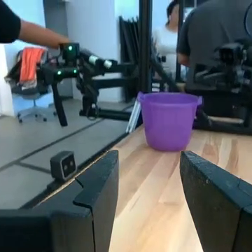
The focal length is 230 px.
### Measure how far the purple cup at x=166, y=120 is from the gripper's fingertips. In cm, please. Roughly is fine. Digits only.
44

